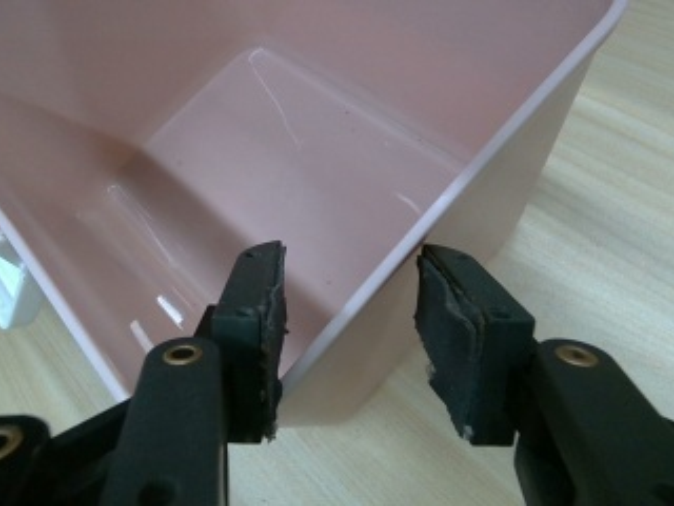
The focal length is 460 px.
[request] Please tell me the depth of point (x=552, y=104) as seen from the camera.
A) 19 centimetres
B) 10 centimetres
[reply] B
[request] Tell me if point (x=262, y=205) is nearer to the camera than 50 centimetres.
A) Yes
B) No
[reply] A
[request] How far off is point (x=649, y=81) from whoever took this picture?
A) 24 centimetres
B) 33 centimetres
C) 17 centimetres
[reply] A
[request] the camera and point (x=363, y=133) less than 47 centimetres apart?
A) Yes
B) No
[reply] A
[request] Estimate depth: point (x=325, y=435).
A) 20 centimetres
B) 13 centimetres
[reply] A
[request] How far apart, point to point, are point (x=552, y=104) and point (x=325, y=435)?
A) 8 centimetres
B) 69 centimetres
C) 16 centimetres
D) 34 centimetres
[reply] C
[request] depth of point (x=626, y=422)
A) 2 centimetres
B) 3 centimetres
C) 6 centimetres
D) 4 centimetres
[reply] C
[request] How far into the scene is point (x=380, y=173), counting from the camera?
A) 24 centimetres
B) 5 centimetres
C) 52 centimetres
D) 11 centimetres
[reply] A
